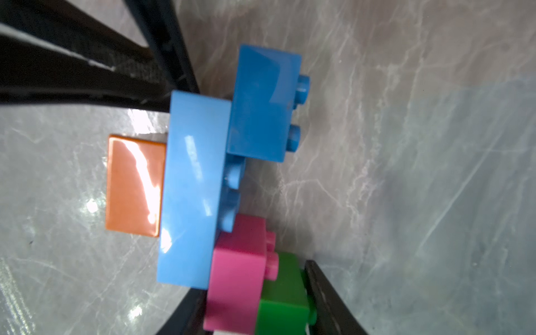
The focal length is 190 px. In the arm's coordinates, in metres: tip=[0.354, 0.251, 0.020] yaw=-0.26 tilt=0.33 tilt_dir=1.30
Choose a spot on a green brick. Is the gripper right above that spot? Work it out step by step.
Green brick: pixel (283, 306)
Going straight down, the gripper lands at: (263, 270)
Offset right in the image ≈ 0.007 m
Offset up in the image ≈ 0.005 m (as if seen from straight overhead; perspective puts the point's pixel below the landing spot)
Image right, in the arm's axes = (cos(yaw), sin(yaw)) = (cos(-0.26), sin(-0.26)) = (0.966, -0.257)
Image up, in the arm's axes = (-sin(yaw), cos(yaw)) = (0.257, 0.966)
Move = offset right × image right + offset up × image up = 0.007 × (0.966, -0.257) + 0.005 × (0.257, 0.966) = (0.008, 0.003) m
New position = tip + move = (0.354, 0.251) + (0.008, 0.003) = (0.362, 0.254) m
Distance to move = √(0.008² + 0.003²) = 0.009 m
Lined up (within 0.02 m)? 0.009 < 0.02, so yes
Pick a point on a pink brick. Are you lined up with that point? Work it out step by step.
Pink brick: pixel (241, 268)
Going straight down, the gripper lands at: (263, 270)
Offset right in the image ≈ -0.009 m
Offset up in the image ≈ 0.019 m
Image right, in the arm's axes = (cos(yaw), sin(yaw)) = (cos(-0.26), sin(-0.26)) = (0.966, -0.257)
Image up, in the arm's axes = (-sin(yaw), cos(yaw)) = (0.257, 0.966)
Move = offset right × image right + offset up × image up = -0.009 × (0.966, -0.257) + 0.019 × (0.257, 0.966) = (-0.004, 0.021) m
New position = tip + move = (0.354, 0.251) + (-0.004, 0.021) = (0.350, 0.272) m
Distance to move = √((-0.004)² + 0.021²) = 0.021 m
Lined up (within 0.02 m)? 0.021 ≥ 0.02, so no
